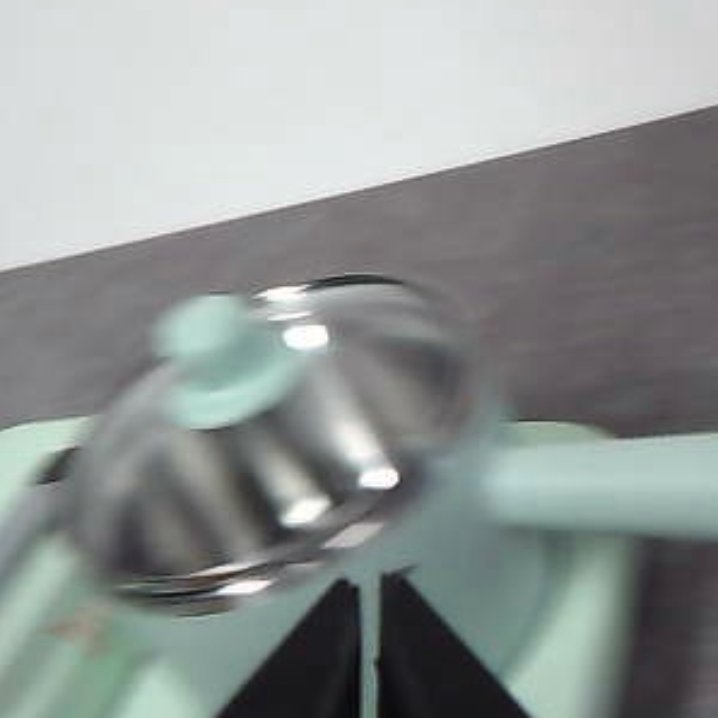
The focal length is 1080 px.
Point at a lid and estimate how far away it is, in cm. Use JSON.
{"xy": [299, 405], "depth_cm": 35.5}
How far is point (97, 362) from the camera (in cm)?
81.1
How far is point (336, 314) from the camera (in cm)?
40.0
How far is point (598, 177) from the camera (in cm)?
72.2
